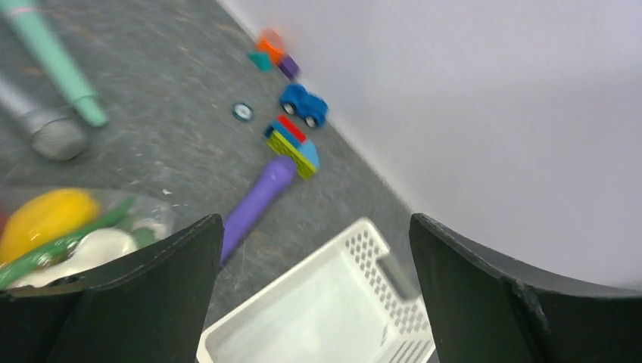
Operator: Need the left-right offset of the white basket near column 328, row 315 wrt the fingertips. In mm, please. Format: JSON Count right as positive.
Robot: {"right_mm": 16}
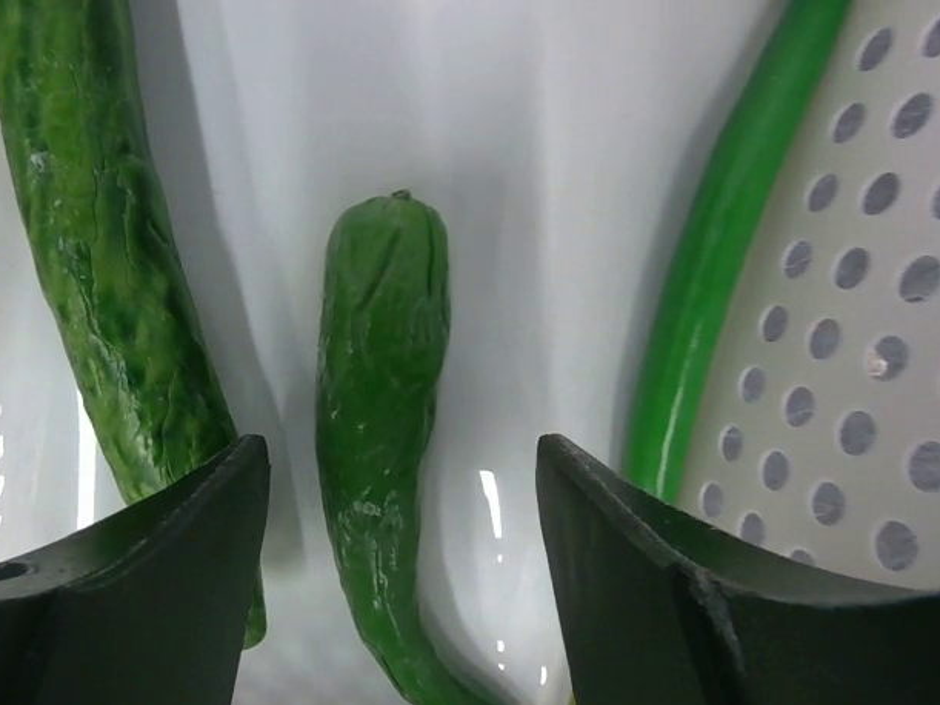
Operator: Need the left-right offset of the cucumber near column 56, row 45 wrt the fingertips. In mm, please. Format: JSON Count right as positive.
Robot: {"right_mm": -62}
